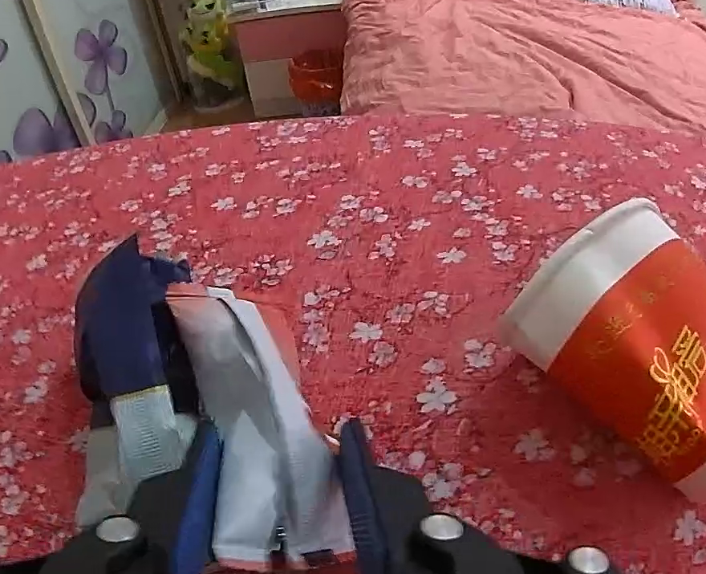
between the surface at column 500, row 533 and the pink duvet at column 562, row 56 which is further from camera Probably the pink duvet at column 562, row 56.
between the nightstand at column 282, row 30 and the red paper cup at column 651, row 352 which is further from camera Probably the nightstand.
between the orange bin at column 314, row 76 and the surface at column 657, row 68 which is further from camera Probably the orange bin at column 314, row 76.
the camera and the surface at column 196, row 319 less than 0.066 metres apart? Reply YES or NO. NO
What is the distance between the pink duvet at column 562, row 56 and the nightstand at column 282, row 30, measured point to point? Close to 99 centimetres.
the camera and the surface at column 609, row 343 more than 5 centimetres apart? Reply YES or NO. YES
